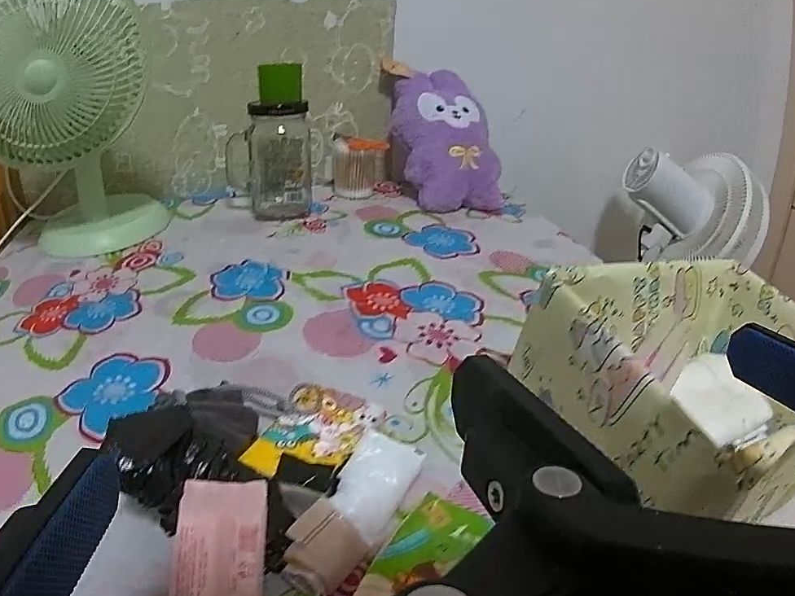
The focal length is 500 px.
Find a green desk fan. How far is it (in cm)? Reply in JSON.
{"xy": [50, 100], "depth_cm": 39.2}
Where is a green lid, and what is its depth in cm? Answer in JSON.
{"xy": [281, 83], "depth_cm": 52.6}
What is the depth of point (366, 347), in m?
0.366
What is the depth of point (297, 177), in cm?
57.3
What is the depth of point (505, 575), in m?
0.054
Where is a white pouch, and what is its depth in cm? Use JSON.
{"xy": [384, 475], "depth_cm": 23.7}
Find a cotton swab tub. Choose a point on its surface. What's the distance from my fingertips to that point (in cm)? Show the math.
Where the fingertips would meet: pixel (322, 441), depth ≈ 13.1 cm
Cotton swab tub: pixel (359, 165), depth ≈ 63.8 cm
Ahead = object depth - fingertip depth = 63.8 - 13.1 = 50.7 cm
Right of the fingertips ≈ 4.8 cm
Down from the fingertips ≈ -22.4 cm
Straight-line distance = √(ahead² + right² + down²) = √(50.7² + 4.8² + (-22.4)²) = 55.6 cm
